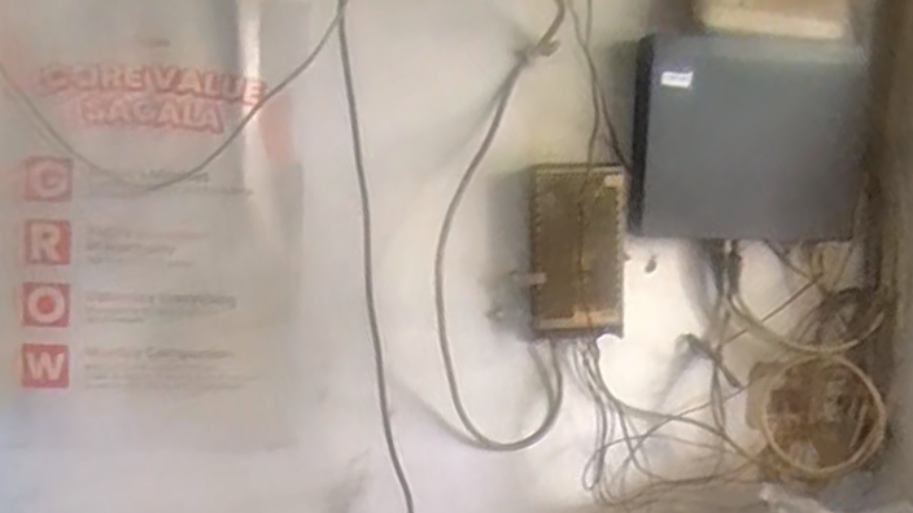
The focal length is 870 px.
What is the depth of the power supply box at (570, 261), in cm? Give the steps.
Edges: (575, 163), (575, 336)
Physical span ≈ 19.5 cm
Span in pixels = 336 - 163 = 173 px
Distance = focal length · physical span / span in pixels = 870 · 19.5 / 173 = 98.1 cm
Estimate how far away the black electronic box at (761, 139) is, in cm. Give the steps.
Edges: (631, 139), (862, 139)
Physical span ≈ 26.4 cm
Span in pixels = 862 - 631 = 231 px
Distance = focal length · physical span / span in pixels = 870 · 26.4 / 231 = 99.4 cm
